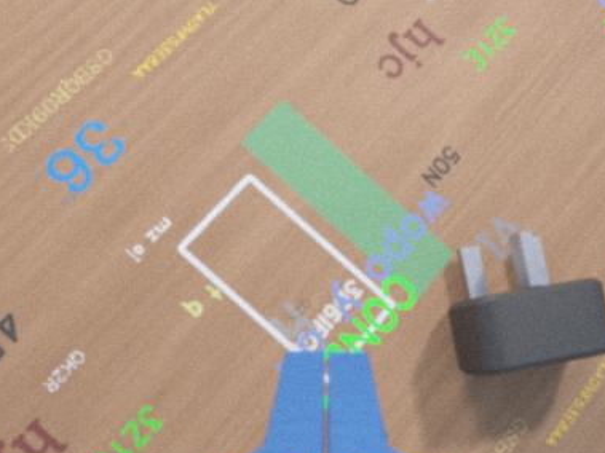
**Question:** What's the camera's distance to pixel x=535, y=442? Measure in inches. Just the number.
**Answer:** 8.4

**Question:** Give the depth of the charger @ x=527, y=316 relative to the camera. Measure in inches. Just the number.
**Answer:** 7.4

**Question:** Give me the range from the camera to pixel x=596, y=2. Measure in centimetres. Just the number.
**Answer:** 25.0

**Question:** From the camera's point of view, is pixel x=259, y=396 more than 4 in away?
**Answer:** Yes

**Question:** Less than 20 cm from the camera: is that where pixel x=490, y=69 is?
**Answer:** No

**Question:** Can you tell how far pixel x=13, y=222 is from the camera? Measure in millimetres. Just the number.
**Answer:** 211

